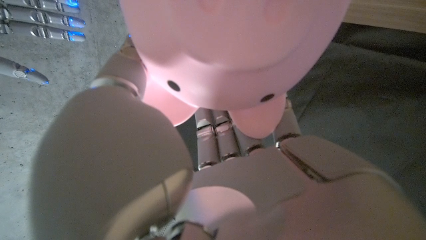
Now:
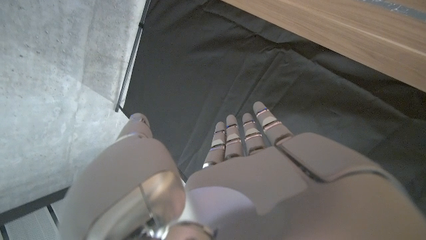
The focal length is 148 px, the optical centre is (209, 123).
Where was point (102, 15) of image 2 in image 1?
[107, 58]
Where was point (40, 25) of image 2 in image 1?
[60, 92]
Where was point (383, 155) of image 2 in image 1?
out of view
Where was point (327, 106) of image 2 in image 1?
[376, 92]
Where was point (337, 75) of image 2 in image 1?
[383, 53]
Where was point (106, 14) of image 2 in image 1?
[110, 56]
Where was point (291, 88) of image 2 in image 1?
[324, 81]
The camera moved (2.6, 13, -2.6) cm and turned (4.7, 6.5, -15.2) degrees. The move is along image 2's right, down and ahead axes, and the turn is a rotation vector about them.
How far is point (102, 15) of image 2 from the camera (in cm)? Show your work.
In image 1: (107, 58)
Lens distortion: small, but non-square pixels can throw off triangulation
Estimated depth: about 79.1 cm
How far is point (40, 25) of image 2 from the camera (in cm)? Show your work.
In image 1: (60, 92)
Lens distortion: small, but non-square pixels can throw off triangulation
Estimated depth: about 64.6 cm
